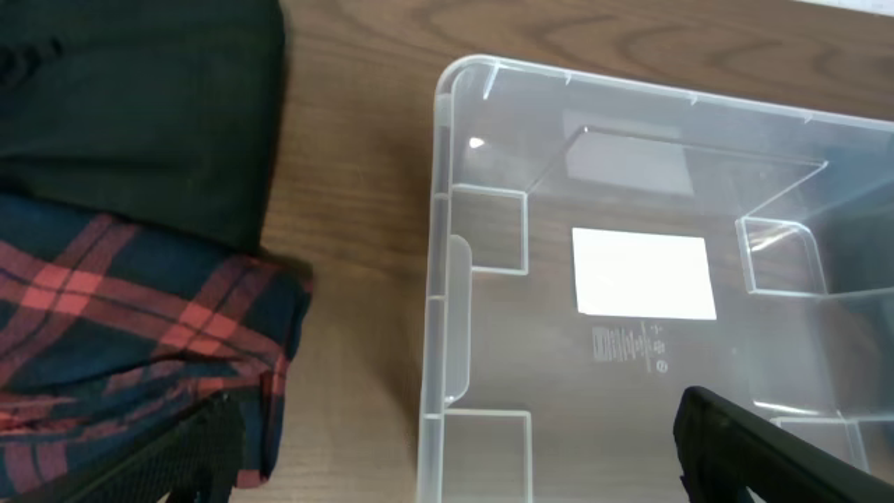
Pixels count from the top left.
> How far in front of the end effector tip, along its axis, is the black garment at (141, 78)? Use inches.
9.7
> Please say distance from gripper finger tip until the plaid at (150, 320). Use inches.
9.2
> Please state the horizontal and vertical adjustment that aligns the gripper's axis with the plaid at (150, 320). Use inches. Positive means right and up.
-6.7, -3.0
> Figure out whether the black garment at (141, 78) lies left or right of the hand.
left
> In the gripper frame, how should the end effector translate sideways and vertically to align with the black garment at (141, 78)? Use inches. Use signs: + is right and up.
-8.1, 1.7
